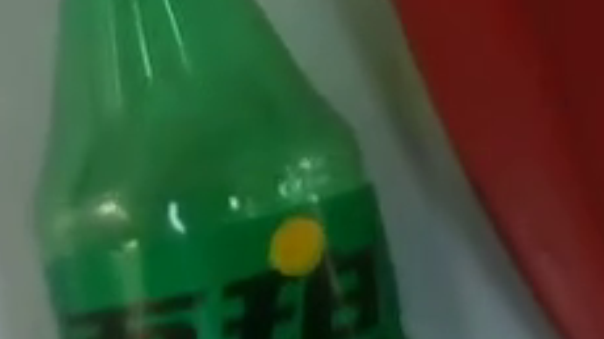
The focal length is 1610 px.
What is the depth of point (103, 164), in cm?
28.4
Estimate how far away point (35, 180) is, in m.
0.323
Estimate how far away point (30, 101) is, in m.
0.326
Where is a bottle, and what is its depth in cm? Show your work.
Location: (208, 216)
Edges: (47, 285), (373, 202)
Apparent size = √((373 - 47)² + (285 - 202)²) = 336 px
Physical size ≈ 6.0 cm
Distance from the camera = focal length × physical size / apparent size = 1610 × 6.0 / 336 = 28.8 cm
